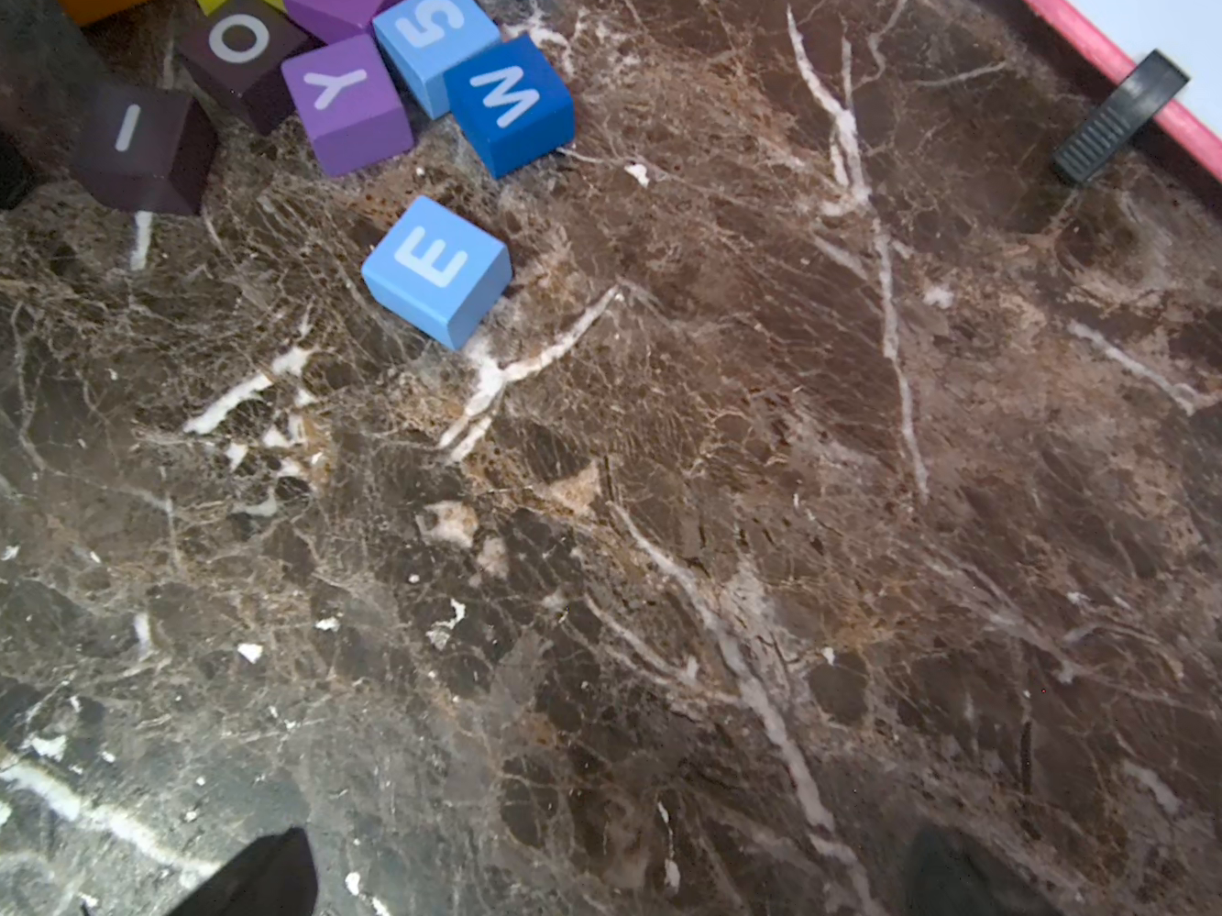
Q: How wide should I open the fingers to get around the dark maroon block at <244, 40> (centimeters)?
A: 3.3 cm
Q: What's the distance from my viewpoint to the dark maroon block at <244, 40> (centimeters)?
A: 19.1 cm
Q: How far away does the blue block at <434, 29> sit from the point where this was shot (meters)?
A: 0.193 m
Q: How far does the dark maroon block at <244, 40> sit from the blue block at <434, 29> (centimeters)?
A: 5.8 cm
